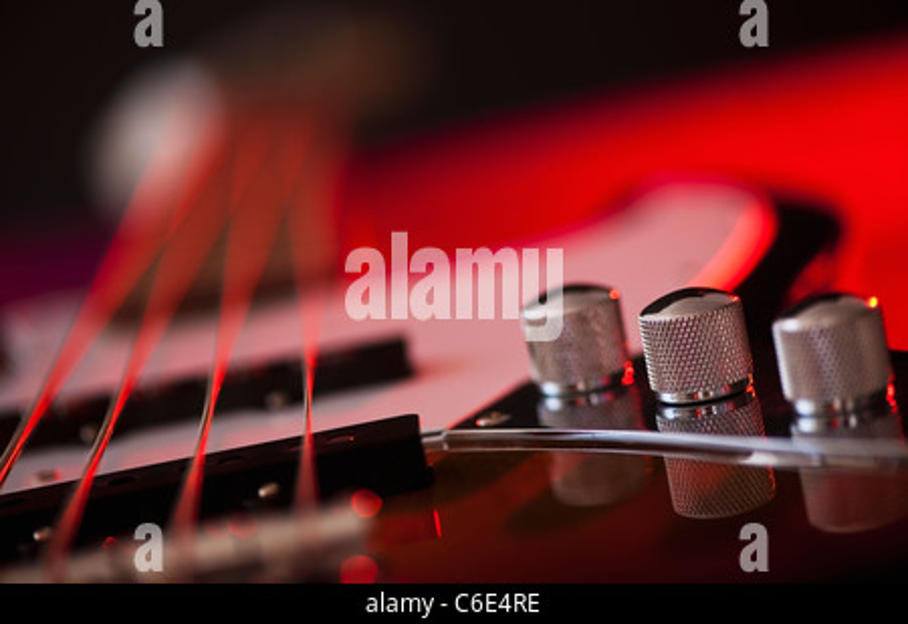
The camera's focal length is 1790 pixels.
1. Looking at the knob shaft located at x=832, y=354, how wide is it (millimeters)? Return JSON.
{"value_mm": 18}
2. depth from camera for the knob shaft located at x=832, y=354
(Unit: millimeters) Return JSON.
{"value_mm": 284}
